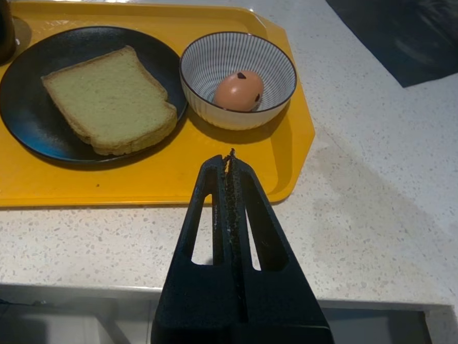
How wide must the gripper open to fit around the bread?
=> 3.8 in
